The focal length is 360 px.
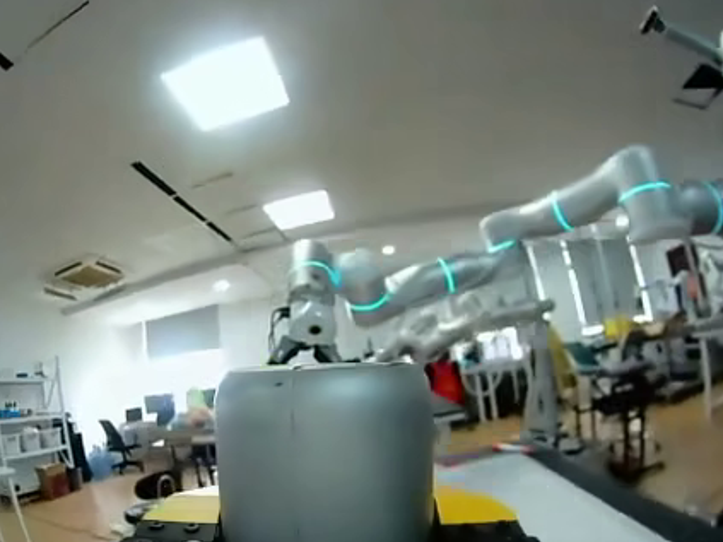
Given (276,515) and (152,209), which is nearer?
(276,515)

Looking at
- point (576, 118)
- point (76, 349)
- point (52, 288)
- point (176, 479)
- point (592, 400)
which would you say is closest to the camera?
point (176, 479)

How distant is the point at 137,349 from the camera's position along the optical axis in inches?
201.48

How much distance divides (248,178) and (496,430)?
3665 millimetres

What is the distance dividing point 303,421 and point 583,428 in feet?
10.24

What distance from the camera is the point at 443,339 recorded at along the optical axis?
66.63 inches

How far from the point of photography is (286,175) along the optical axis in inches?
114.83

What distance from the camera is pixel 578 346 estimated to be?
2227 mm

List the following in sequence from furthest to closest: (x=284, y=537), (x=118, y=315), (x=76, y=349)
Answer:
(x=118, y=315), (x=76, y=349), (x=284, y=537)

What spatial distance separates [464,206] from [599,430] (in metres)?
2.77

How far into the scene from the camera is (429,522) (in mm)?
70

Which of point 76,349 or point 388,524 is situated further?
point 76,349

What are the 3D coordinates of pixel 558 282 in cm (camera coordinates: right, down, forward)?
(282.7, 6.8, 468.4)

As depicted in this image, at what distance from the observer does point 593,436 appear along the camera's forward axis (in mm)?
1971

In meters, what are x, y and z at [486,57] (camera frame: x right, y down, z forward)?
(0.789, -1.380, 1.907)

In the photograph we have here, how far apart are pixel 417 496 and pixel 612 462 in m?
2.49

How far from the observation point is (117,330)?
4876 mm

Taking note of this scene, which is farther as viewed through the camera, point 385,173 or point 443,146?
point 385,173

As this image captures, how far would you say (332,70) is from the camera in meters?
1.92

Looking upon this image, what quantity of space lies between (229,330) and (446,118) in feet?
13.35

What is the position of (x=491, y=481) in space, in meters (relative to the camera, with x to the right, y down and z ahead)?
(0.240, 0.361, 0.535)

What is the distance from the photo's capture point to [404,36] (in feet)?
5.66

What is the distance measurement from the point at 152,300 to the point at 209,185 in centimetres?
271.3
